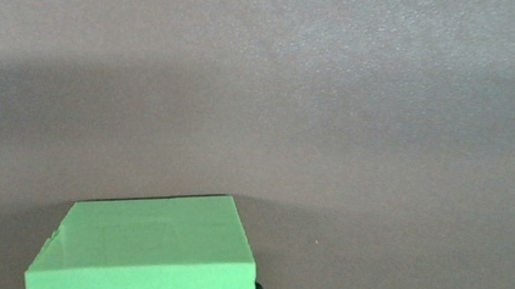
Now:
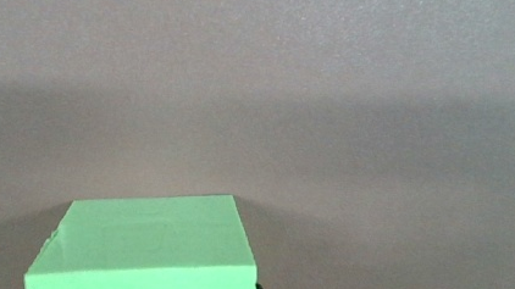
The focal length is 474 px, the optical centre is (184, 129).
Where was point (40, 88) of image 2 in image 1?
out of view
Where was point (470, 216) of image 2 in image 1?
out of view
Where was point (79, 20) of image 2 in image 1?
out of view
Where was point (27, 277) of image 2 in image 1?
moved
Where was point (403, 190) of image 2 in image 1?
out of view
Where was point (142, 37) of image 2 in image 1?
out of view
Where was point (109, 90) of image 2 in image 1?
out of view
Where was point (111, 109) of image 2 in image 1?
out of view
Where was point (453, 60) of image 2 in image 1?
out of view
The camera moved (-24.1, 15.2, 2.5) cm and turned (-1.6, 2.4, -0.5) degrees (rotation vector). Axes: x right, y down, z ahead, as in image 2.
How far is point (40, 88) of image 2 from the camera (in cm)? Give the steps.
In image 1: out of view, so can't triangulate
Depth by eye: about 17.3 cm
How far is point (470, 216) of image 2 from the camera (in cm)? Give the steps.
In image 1: out of view, so can't triangulate
Depth by eye: about 18.7 cm
